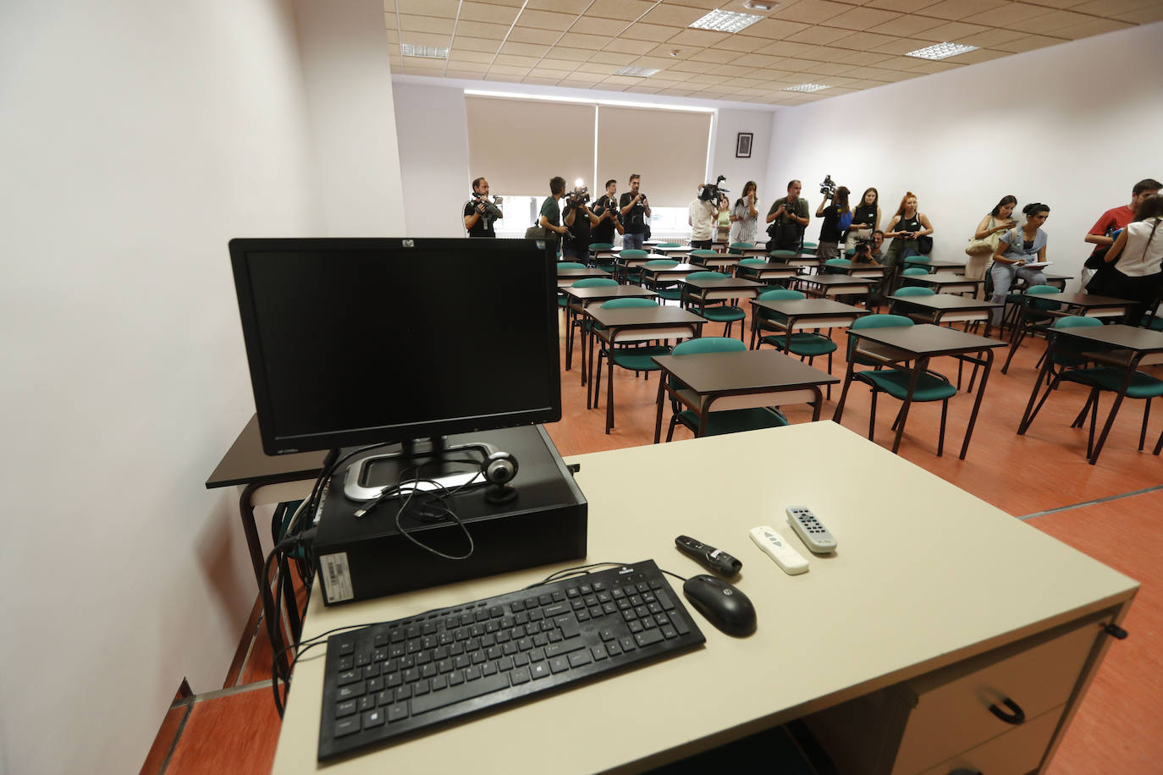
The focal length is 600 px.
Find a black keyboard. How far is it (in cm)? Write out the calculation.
Pixel: (497, 654)
Endpoints: (326, 703), (681, 602)
Span in the image = sqrt((681 - 326)**2 + (703 - 602)**2) = 369 px
Physical span ~ 42.4 cm
Distance = focal length * physical span / span in the image = 600 * 42.4 / 369 = 68.9 cm
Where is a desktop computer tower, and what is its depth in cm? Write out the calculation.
Pixel: (487, 523)
Endpoints: (316, 563), (579, 492)
Span in the image = sqrt((579 - 316)**2 + (563 - 492)**2) = 272 px
Physical span ~ 35.9 cm
Distance = focal length * physical span / span in the image = 600 * 35.9 / 272 = 79.2 cm
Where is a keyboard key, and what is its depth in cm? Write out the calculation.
Pixel: (459, 694)
Endpoints: (412, 708), (507, 678)
Span in the image = sqrt((507 - 412)**2 + (708 - 678)**2) = 100 px
Physical span ~ 10.7 cm
Distance = focal length * physical span / span in the image = 600 * 10.7 / 100 = 64.2 cm
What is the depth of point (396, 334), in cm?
80.2
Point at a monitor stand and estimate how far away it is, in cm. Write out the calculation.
Pixel: (425, 469)
Endpoints: (344, 476), (514, 489)
Span in the image = sqrt((514 - 344)**2 + (489 - 476)**2) = 170 px
Physical span ~ 24.9 cm
Distance = focal length * physical span / span in the image = 600 * 24.9 / 170 = 87.9 cm
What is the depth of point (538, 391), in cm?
89.0
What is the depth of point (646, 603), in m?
0.76
